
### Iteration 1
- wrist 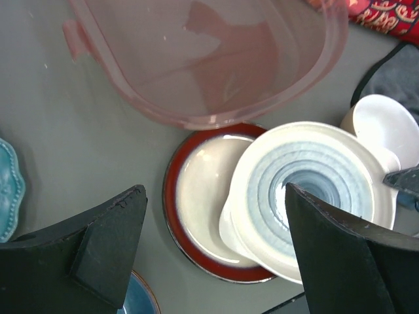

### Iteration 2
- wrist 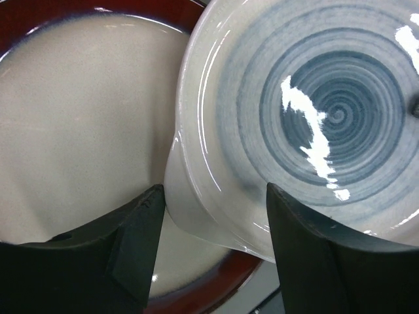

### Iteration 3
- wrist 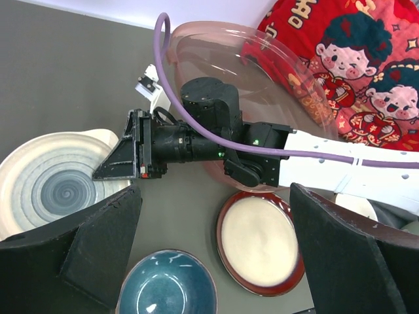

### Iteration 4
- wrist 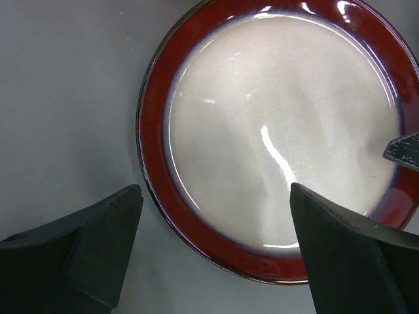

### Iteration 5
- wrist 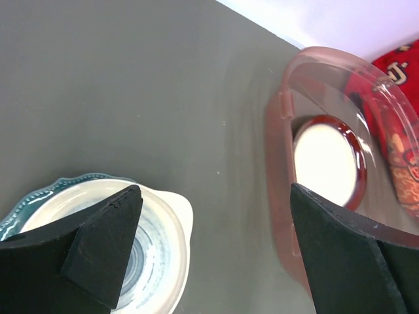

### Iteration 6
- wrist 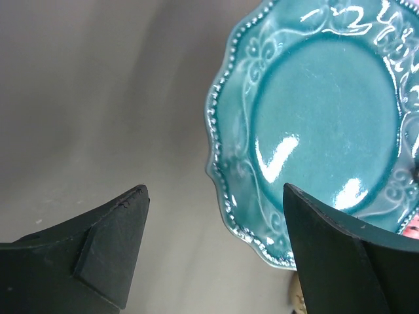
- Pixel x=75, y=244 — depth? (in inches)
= 2.9
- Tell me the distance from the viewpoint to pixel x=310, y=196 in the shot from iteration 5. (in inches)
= 4.7
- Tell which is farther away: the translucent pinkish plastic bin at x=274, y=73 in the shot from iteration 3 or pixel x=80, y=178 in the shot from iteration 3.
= translucent pinkish plastic bin at x=274, y=73 in the shot from iteration 3
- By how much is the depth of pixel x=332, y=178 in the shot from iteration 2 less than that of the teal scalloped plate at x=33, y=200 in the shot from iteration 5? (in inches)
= 5.0
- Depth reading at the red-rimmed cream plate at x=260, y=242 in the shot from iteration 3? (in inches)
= 19.5
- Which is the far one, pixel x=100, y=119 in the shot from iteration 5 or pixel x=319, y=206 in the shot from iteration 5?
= pixel x=100, y=119 in the shot from iteration 5
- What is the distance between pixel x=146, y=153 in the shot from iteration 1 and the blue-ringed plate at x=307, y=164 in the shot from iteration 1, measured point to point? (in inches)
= 8.0
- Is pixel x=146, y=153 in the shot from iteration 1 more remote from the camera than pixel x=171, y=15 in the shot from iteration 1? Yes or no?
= no
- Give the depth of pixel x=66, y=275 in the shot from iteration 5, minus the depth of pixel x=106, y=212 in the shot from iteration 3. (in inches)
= -1.1
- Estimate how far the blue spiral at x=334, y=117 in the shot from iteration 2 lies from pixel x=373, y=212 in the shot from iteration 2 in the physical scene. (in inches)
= 2.5
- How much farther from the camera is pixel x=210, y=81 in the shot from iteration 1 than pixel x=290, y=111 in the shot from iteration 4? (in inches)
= 8.0
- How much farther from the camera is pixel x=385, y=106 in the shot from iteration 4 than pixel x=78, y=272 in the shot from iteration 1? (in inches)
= 4.3
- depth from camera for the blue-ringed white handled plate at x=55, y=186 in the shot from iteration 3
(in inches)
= 15.0
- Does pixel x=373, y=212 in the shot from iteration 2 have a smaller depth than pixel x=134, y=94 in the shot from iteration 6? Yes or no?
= yes
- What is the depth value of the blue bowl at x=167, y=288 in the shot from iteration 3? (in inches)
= 15.7
